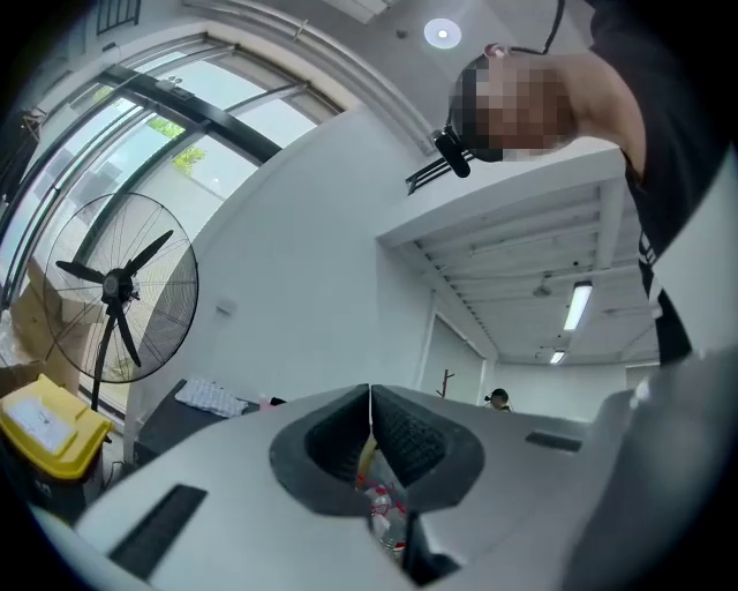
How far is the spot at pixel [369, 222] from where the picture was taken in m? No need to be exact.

Maybe 1.9 meters.

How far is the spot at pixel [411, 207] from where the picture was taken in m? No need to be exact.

Maybe 1.6 meters.

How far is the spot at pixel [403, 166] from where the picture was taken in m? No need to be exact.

Maybe 2.5 meters.

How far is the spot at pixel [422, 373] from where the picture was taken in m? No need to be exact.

Maybe 2.3 meters.

